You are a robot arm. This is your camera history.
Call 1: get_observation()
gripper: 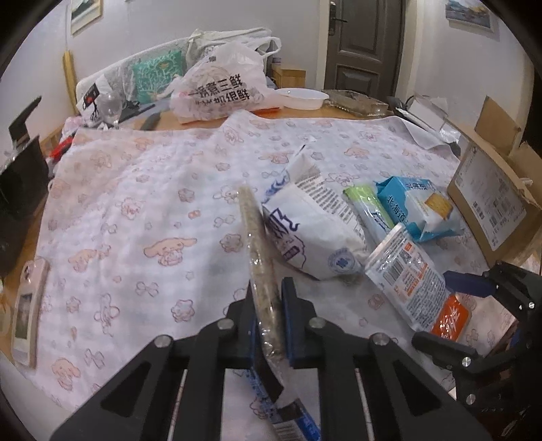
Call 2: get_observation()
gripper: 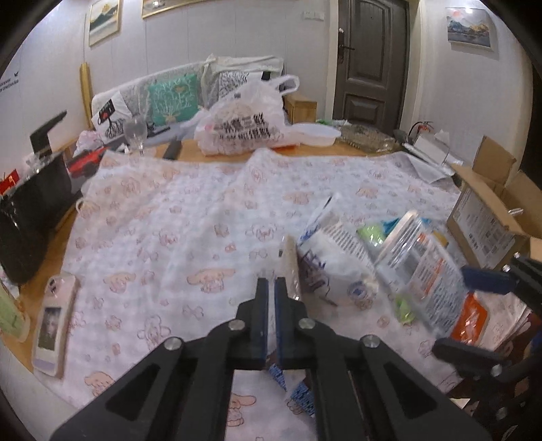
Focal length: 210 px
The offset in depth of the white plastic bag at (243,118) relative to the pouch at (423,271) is 0.28 metres.
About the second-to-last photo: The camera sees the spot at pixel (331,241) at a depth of 0.14 metres.
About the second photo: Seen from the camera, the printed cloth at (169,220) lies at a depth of 0.27 metres.
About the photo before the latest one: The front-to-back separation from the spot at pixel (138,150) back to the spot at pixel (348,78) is 1.25 metres.
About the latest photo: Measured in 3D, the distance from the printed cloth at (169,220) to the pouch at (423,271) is 0.30 metres.
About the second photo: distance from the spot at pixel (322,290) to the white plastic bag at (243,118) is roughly 0.36 metres
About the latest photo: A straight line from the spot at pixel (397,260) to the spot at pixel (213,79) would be 1.69 metres long.
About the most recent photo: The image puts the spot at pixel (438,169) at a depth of 0.39 metres.
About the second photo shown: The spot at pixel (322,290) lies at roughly 0.19 metres from the camera.
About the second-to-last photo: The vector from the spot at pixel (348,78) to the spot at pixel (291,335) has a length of 2.27 metres.
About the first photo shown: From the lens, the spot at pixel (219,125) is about 0.37 metres away.
